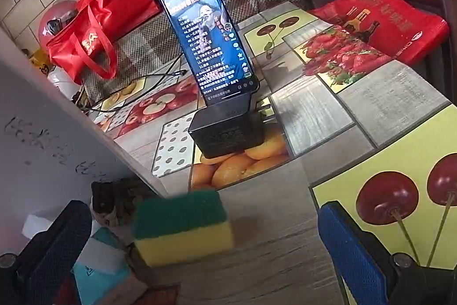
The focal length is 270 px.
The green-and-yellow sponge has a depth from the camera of 15 centimeters.
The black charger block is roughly 7 centimeters across.
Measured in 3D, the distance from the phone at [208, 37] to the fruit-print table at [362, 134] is 21 centimeters.
